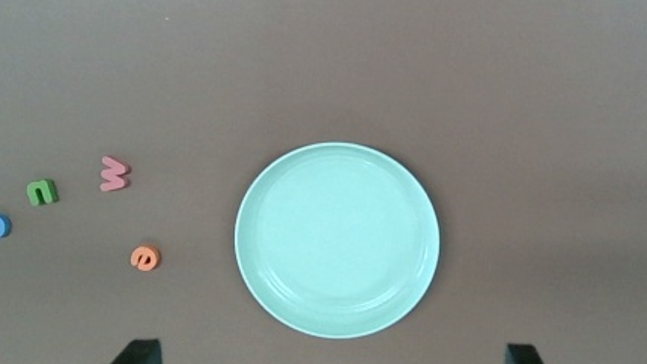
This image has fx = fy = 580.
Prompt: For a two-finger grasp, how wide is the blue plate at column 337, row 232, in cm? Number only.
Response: 19.8

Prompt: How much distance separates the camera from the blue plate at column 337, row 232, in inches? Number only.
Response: 22.9

